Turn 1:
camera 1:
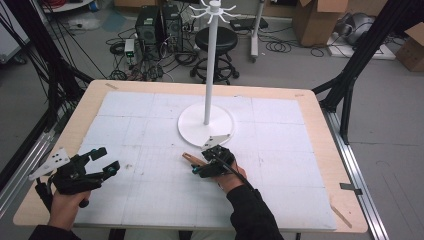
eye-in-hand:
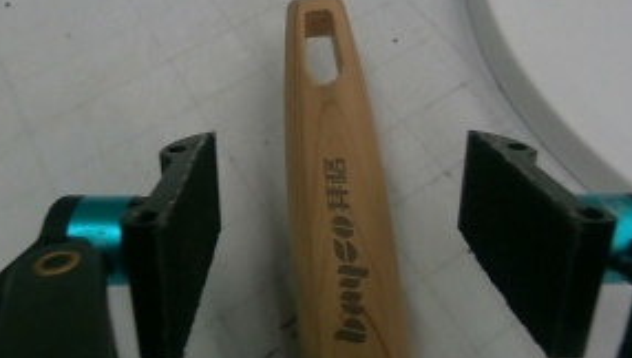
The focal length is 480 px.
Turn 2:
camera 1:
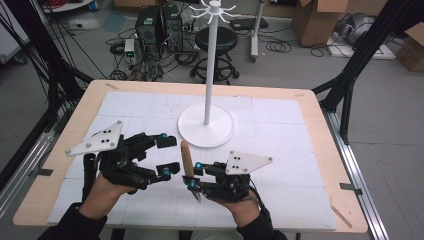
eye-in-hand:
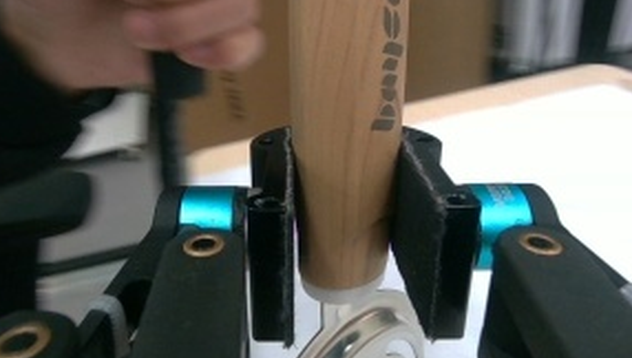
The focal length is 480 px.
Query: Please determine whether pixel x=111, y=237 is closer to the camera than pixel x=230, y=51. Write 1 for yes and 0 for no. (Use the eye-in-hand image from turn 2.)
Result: 0
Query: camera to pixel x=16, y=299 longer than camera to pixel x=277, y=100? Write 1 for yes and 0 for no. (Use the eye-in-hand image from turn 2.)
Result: 0
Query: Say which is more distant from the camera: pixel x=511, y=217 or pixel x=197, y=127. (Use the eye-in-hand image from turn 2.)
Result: Pixel x=197, y=127
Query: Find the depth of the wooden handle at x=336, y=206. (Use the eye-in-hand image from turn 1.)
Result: Approx. 10.6 cm
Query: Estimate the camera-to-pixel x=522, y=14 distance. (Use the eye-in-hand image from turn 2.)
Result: Approx. 201.1 cm
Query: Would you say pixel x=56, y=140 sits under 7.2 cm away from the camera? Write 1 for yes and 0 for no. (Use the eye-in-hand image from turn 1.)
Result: 0
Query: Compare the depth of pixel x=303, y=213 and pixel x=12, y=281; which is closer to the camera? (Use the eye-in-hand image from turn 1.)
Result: Pixel x=12, y=281
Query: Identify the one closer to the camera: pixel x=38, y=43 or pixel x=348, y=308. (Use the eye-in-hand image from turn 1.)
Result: Pixel x=348, y=308
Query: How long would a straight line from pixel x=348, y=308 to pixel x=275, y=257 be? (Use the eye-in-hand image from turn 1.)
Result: Approx. 3.3 cm
